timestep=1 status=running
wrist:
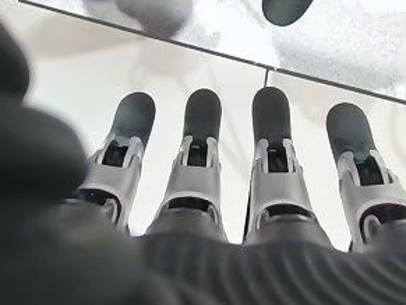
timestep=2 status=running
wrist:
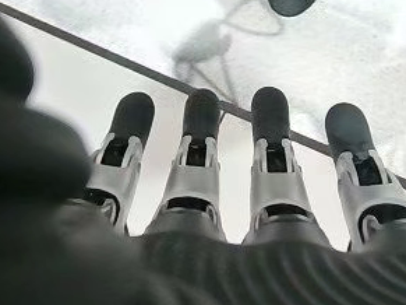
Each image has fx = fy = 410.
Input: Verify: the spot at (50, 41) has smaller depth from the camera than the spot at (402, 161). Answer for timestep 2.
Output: yes
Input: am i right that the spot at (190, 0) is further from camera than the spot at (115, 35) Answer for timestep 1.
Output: yes
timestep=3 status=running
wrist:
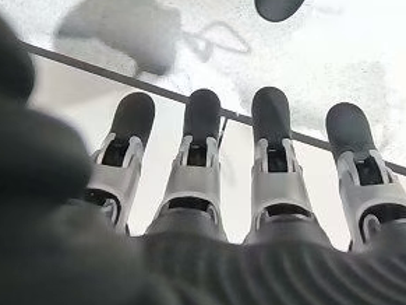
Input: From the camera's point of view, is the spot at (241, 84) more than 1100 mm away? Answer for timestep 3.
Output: no
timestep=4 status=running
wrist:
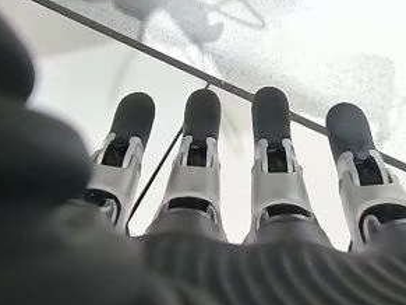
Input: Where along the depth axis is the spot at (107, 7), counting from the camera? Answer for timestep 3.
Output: The depth is 570 mm.
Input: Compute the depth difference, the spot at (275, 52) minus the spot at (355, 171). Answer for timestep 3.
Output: The spot at (275, 52) is farther by 453 mm.
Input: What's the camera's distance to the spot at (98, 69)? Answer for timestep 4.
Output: The spot at (98, 69) sits about 421 mm away.
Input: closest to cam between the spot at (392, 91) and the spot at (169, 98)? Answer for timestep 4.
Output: The closer one is the spot at (169, 98).
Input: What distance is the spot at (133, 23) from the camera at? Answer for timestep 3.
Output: 573 mm from the camera.
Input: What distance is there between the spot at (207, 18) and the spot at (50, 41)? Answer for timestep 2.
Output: About 203 mm.
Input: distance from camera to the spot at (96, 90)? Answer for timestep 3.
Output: It's roughly 478 mm from the lens.
